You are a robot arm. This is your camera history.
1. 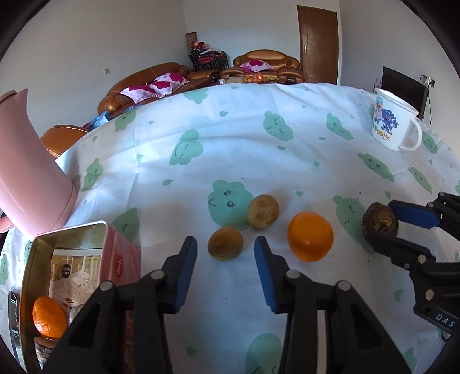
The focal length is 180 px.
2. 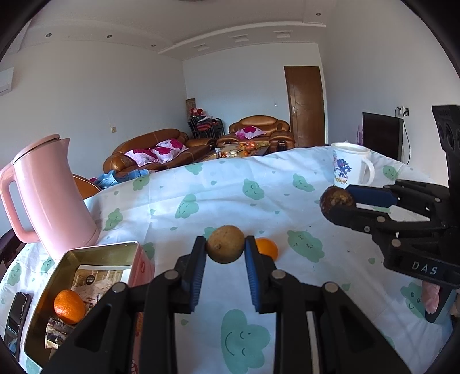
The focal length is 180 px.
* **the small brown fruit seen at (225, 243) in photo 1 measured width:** 2.6 centimeters
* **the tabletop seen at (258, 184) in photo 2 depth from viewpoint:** 39.1 centimeters
